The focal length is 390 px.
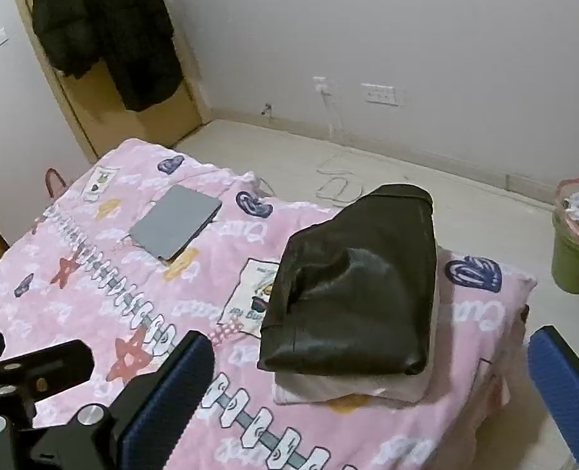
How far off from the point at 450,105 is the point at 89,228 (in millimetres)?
1484

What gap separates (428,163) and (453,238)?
1.588 feet

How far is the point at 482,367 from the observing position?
57.2cm

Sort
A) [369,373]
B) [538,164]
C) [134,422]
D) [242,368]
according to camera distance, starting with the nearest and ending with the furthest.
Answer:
[134,422]
[369,373]
[242,368]
[538,164]

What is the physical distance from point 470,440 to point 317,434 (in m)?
0.319

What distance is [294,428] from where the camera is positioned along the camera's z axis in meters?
0.610

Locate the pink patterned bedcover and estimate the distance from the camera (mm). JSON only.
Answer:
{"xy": [256, 439], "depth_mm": 617}

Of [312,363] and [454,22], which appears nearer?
[312,363]

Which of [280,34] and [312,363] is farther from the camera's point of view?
[280,34]

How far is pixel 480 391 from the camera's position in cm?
57.8

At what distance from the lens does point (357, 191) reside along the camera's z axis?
1.774m

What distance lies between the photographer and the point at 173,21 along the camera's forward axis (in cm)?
250.4

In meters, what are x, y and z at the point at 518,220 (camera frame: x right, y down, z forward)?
(0.873, -0.055, 1.326)

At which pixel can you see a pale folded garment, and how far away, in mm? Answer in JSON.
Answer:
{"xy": [348, 388], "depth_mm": 598}

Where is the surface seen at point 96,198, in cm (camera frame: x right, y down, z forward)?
(-80.4, -14.1, 148.0)

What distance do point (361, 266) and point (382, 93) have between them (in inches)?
49.79

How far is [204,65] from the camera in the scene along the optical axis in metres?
2.616

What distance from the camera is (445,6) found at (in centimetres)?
114.3

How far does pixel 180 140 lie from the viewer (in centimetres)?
288.8
